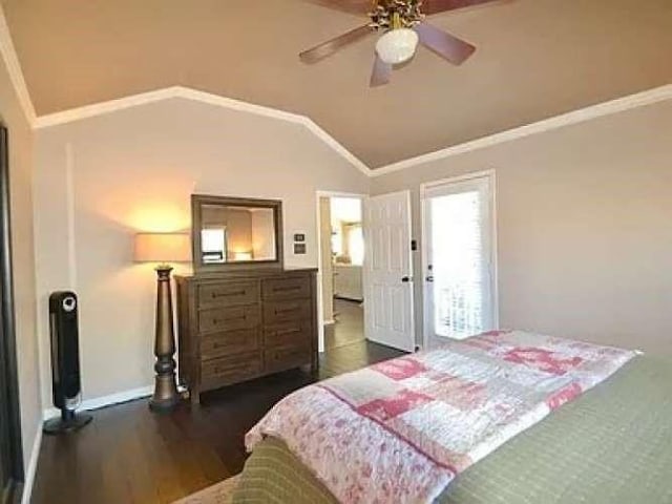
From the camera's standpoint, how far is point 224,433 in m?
2.83

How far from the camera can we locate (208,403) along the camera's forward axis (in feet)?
11.1

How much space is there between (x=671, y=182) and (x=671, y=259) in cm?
57

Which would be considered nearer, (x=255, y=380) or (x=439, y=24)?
(x=439, y=24)

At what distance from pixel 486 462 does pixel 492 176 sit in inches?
134

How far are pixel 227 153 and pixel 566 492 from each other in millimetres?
3945

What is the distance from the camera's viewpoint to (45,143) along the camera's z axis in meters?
3.17

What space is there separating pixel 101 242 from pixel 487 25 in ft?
11.3

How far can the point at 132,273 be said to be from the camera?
357 centimetres

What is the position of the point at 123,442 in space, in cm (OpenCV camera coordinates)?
(-149, 133, 272)

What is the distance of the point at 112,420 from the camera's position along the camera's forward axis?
3100 millimetres

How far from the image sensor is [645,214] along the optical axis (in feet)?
9.72

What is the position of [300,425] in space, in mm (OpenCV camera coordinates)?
(-126, 624, 1398)

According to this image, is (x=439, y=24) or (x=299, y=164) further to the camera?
(x=299, y=164)

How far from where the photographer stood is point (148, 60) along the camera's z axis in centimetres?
290

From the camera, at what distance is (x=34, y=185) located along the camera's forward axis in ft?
10.1

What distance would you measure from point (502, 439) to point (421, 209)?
3.73 metres

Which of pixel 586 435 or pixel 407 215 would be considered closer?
pixel 586 435

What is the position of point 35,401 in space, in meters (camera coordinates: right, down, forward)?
(-2.08, 1.03, 2.69)

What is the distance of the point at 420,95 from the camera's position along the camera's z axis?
141 inches

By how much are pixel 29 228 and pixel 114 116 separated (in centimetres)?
122

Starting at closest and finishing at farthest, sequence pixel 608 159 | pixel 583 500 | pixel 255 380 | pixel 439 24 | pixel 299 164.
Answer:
1. pixel 583 500
2. pixel 439 24
3. pixel 608 159
4. pixel 255 380
5. pixel 299 164

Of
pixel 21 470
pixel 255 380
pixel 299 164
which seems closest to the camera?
pixel 21 470
